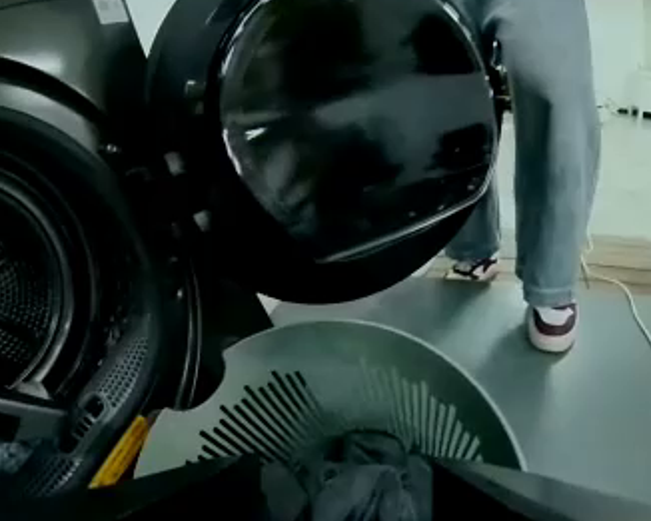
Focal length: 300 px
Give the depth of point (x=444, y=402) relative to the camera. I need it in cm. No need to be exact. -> 27 cm
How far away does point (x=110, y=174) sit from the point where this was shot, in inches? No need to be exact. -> 11 in
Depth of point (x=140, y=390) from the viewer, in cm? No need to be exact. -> 30 cm
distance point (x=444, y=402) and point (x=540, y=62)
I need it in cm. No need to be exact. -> 45 cm
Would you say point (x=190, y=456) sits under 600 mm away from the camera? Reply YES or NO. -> YES
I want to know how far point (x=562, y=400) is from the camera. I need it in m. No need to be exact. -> 0.41 m
